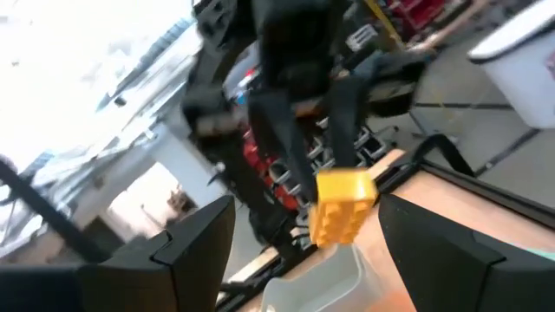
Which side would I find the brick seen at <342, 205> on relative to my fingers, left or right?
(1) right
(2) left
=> (1)
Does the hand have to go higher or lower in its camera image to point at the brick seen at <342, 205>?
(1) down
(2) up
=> (1)
